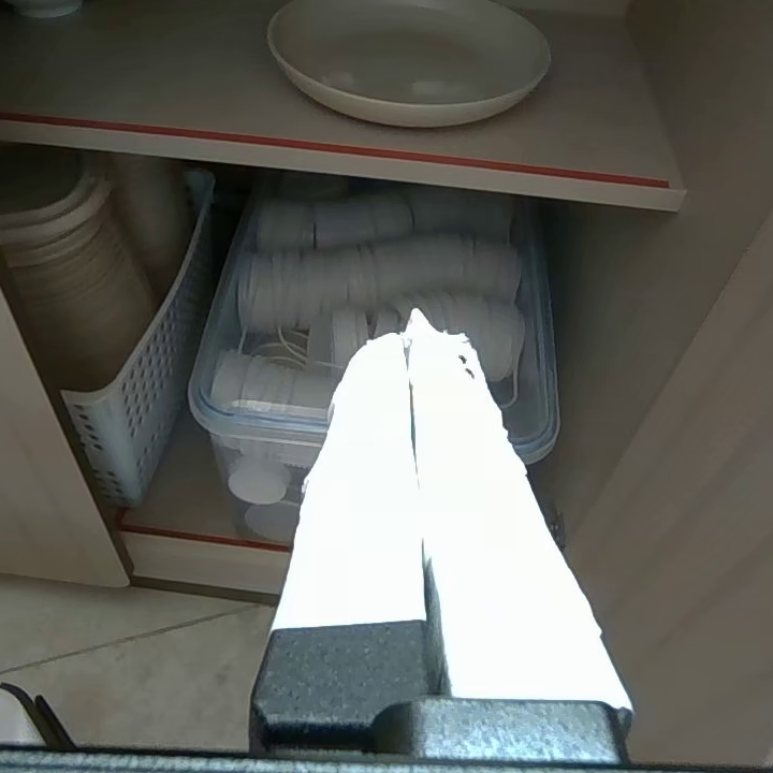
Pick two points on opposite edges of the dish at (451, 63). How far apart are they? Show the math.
True size ≈ 19.1 cm
Edges: (278, 63), (549, 63)
Size in pixels = 549 - 278 = 271 px
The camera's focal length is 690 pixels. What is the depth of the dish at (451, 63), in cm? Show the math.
Distance from the camera = focal length · true size / size in pixels = 690 · 19.1 / 271 = 48.6 cm
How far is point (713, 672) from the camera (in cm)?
35.0
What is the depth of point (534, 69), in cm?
48.5
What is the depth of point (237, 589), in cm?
76.0
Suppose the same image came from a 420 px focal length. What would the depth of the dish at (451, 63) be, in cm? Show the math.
Distance from the camera = focal length · true size / size in pixels = 420 · 19.1 / 271 = 29.6 cm
